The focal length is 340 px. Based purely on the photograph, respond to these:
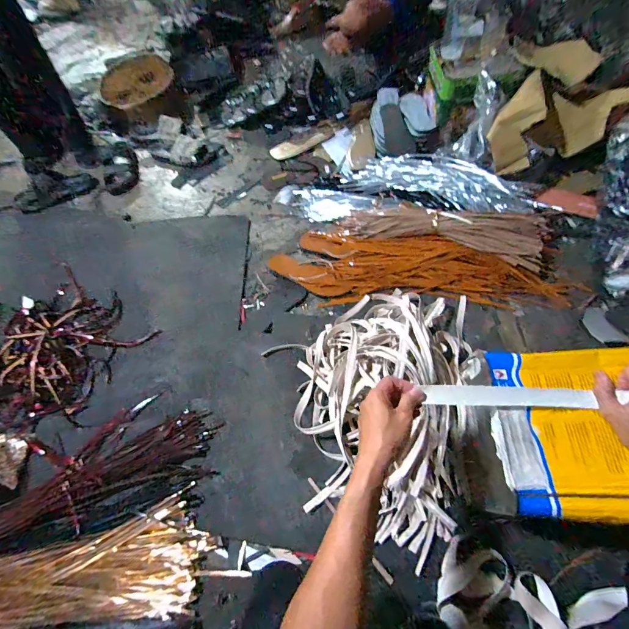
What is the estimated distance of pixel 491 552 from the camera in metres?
0.595

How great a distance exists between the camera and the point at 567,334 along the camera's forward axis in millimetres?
786

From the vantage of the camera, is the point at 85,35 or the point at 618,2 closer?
the point at 618,2

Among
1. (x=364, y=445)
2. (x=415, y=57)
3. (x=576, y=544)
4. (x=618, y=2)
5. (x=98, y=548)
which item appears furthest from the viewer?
(x=415, y=57)

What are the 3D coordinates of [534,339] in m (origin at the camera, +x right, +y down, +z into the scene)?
(0.499, 0.058, 0.777)

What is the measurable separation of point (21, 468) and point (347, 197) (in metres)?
1.116

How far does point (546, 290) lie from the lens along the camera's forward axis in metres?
0.822

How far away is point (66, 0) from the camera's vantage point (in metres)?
1.889

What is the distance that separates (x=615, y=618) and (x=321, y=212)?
1.058 meters

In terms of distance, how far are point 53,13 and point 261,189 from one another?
74.62 inches

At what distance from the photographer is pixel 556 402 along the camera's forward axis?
0.505 metres

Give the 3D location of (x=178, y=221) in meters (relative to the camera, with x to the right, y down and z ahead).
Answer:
(-0.455, -0.311, 1.139)

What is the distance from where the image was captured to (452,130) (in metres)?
1.014

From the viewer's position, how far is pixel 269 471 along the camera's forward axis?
732 mm

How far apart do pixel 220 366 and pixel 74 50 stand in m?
1.915

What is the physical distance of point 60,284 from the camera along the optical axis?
3.370ft

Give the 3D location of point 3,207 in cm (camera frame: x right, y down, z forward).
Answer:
(-112.0, -38.4, 123.3)

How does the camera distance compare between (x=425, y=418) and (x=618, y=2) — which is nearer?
(x=425, y=418)

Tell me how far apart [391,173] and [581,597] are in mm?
1046

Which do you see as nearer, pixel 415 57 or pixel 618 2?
pixel 618 2

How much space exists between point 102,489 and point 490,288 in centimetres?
101.7

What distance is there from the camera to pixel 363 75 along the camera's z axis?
128.6cm

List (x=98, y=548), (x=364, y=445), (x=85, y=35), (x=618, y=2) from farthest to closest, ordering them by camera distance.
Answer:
(x=85, y=35) → (x=618, y=2) → (x=98, y=548) → (x=364, y=445)
